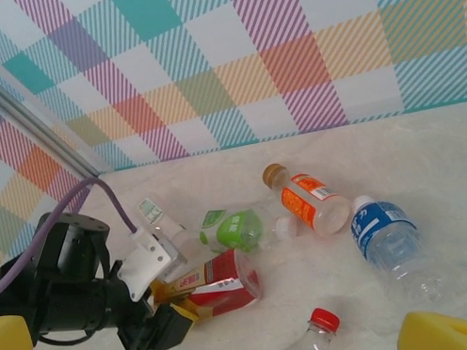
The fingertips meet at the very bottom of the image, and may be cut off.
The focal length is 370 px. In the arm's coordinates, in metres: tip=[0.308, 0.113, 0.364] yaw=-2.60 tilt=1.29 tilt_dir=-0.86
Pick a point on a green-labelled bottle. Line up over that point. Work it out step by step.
Green-labelled bottle: at (231, 230)
Where the gripper would land: below the image
Offset right in the image ≈ -0.133 m
Offset up in the image ≈ 0.295 m
Image right, in the arm's axes = (cos(yaw), sin(yaw)) = (cos(-2.60), sin(-2.60)) = (-0.857, -0.516)
Image up, in the arm's axes = (-sin(yaw), cos(yaw)) = (0.516, -0.857)
Move = offset right × image right + offset up × image up = -0.133 × (-0.857, -0.516) + 0.295 × (0.516, -0.857) = (0.266, -0.184) m
Target = tip + move = (0.308, 0.113) + (0.266, -0.184) = (0.574, -0.071) m
Length of the move = √(0.266² + (-0.184)²) = 0.323 m
Lined up to begin with (within 0.02 m)? 0.323 ≥ 0.02, so no
